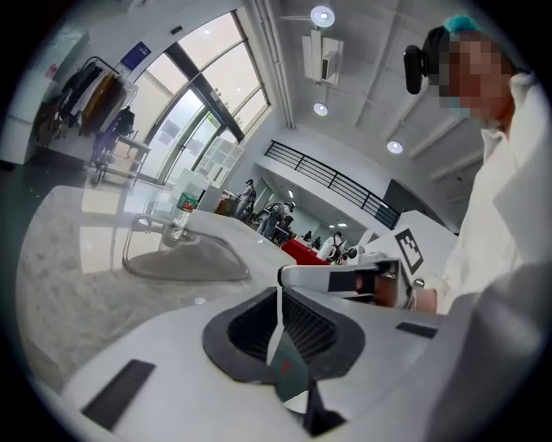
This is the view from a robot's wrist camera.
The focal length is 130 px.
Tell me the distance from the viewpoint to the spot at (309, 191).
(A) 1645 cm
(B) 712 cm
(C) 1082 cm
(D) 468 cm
D
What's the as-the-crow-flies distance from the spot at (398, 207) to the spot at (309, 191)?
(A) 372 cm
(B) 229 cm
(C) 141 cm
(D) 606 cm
A
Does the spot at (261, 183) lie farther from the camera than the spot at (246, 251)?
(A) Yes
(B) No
A
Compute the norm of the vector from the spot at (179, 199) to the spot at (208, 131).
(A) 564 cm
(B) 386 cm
B
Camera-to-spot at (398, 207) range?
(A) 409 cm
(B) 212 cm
A
